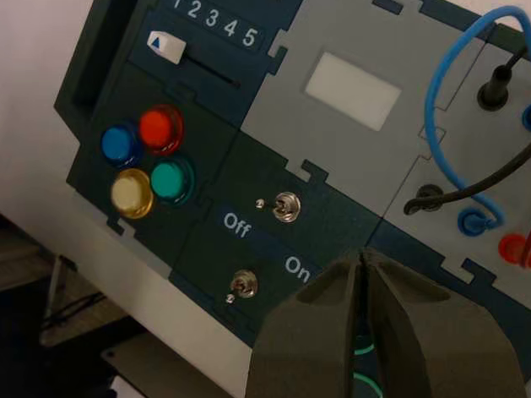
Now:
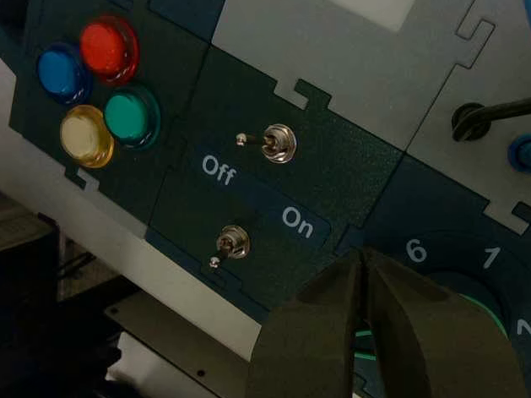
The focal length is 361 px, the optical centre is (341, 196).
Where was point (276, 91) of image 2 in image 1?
[287, 168]
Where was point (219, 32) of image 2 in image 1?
[246, 122]
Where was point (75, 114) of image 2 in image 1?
[126, 175]
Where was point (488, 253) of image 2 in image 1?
hidden
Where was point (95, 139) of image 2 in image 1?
[139, 196]
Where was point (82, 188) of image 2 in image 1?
[120, 234]
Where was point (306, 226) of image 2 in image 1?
[304, 272]
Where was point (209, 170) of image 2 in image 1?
[229, 224]
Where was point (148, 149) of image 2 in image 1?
[181, 205]
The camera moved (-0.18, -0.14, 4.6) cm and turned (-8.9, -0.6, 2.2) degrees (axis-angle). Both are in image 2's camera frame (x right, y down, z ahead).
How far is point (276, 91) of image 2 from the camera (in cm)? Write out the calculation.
Match in image 1: (287, 168)
Lens distortion: small
Without the rotation = (287, 168) rotated by (8.9, 0.6, -2.2) degrees = (287, 113)
Shift in y = 113 − 91 = 22 px
Pixels from centre = 113 − 196 = -83 px
Depth = (focal length × move down − pixels from centre × move ahead) / shift = (361 × (-0.14) − (-83) × 4.6) / 22 = (-50.54 − (-381.8)) / 22 = 331.26 / 22 = 15.1 cm
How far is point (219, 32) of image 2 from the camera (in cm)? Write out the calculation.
Match in image 1: (246, 122)
Lens distortion: small
Without the rotation = (246, 122) rotated by (8.9, 0.6, -2.2) degrees = (242, 65)
Shift in y = 65 − 32 = 33 px
Pixels from centre = 65 − 196 = -131 px
Depth = (focal length × move down − pixels from centre × move ahead) / shift = (361 × (-0.14) − (-131) × 4.6) / 33 = (-50.54 − (-602.6)) / 33 = 552.06 / 33 = 16.7 cm
